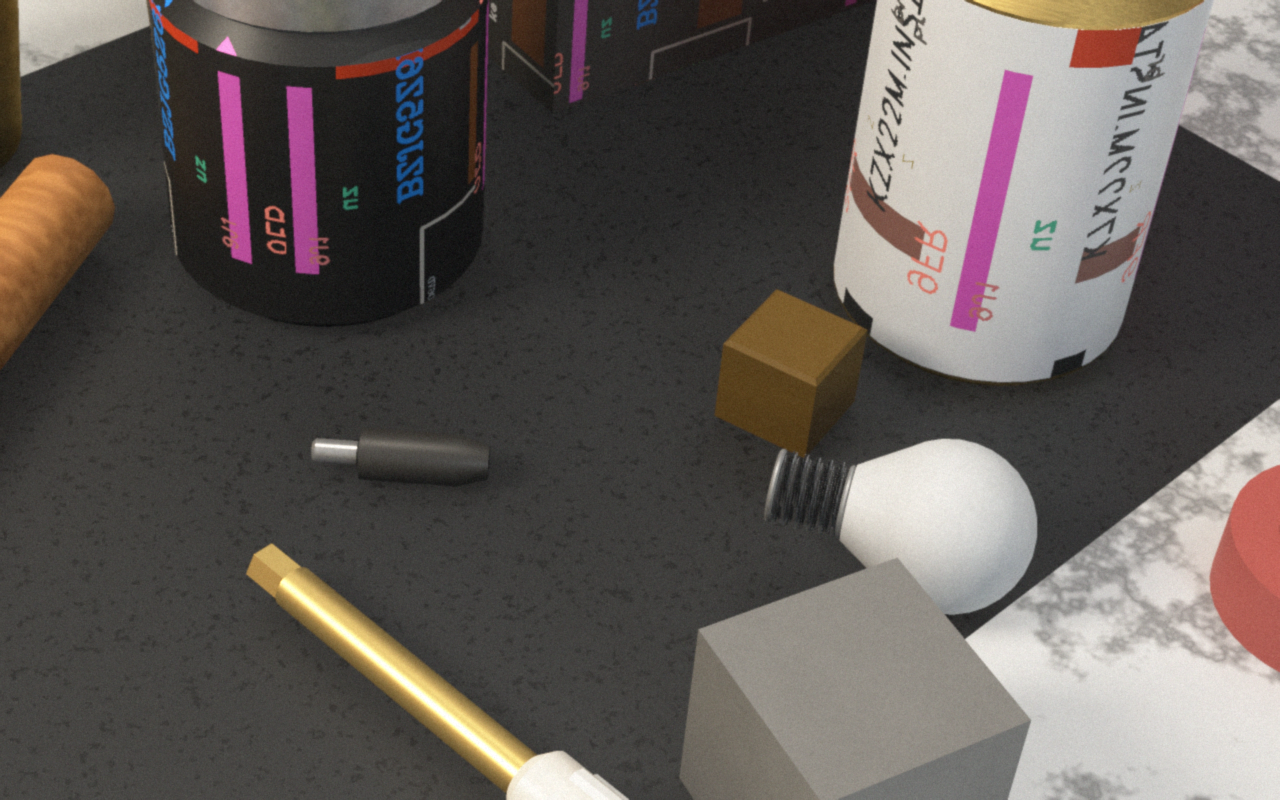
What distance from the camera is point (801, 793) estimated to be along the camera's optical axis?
38.3cm

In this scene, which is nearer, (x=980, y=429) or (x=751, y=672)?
(x=751, y=672)

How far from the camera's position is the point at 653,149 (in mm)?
593

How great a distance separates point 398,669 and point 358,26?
141 millimetres

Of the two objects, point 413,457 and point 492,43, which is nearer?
point 413,457

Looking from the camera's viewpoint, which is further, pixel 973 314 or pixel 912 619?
pixel 973 314

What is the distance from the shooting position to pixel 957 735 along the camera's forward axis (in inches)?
15.33

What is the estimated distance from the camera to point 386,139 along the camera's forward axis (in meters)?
0.489

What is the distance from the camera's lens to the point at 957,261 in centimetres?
50.2

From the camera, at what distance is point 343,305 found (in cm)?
51.7

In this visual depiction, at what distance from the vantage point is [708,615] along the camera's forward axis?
0.467 metres

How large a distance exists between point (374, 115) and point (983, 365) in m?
0.157

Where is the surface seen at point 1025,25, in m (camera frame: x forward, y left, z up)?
(0.457, -0.082, 0.079)

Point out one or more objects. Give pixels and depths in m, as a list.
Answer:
- cube (790, 372): 0.492 m

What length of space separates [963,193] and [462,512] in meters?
0.134

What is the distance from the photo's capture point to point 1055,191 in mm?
485

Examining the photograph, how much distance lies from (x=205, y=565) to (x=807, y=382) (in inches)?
5.51

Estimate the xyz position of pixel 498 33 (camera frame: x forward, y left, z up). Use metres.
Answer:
(0.610, 0.040, 0.104)
